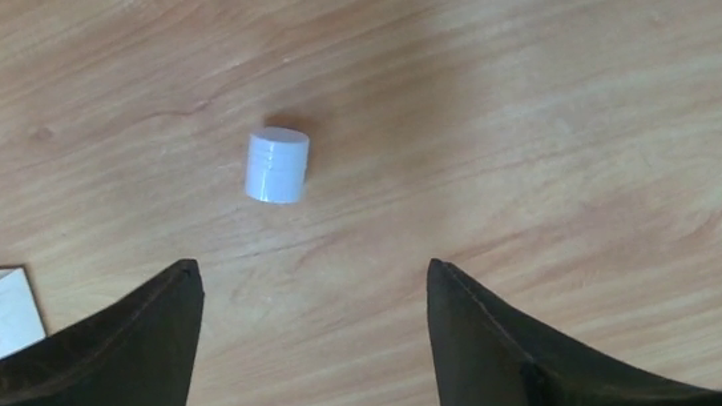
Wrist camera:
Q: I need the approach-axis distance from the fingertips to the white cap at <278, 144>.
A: 49 millimetres
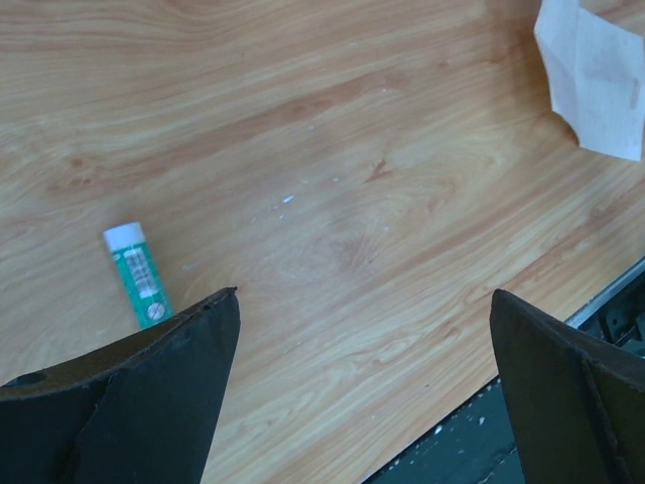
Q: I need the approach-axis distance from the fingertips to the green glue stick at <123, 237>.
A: 75 millimetres
